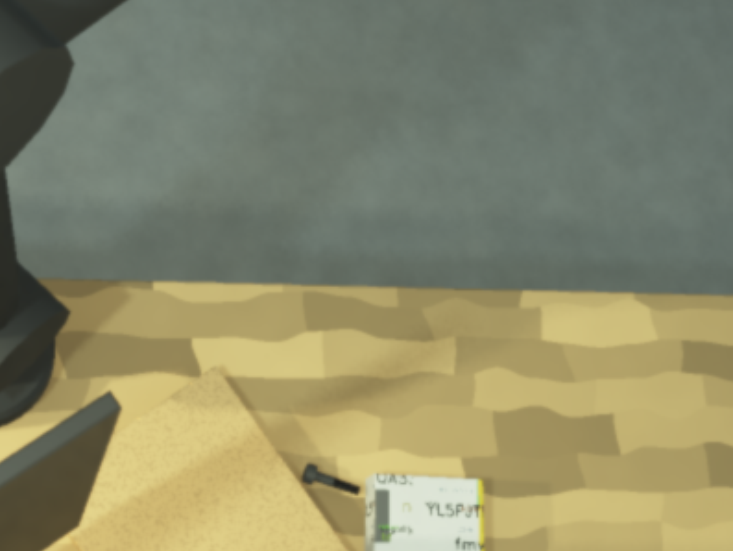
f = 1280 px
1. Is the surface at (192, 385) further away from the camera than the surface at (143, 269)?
nope
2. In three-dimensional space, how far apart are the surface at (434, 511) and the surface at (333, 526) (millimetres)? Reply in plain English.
About 77 mm, straight-line.
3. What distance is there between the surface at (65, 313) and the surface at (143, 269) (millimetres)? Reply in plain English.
Just about 1063 mm.
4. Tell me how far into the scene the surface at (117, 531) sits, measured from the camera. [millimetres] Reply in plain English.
I'd estimate 904 mm.
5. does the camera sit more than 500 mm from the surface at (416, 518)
yep
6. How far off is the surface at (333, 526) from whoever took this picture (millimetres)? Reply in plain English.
Estimated at 966 mm.
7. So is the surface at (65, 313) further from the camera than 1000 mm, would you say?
nope
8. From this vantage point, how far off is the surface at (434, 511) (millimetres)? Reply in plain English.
The camera is 960 mm from the surface at (434, 511).
